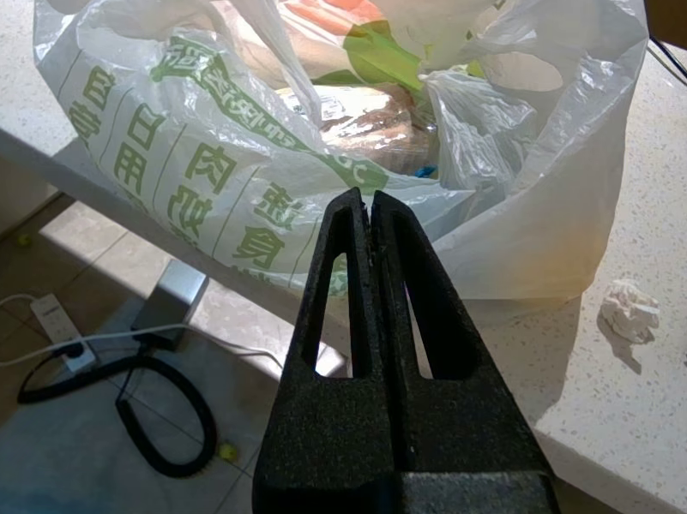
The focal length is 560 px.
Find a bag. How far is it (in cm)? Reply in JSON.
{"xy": [206, 10], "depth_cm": 41.2}
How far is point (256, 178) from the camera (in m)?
0.315
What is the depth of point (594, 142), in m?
0.312
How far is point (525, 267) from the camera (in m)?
0.337
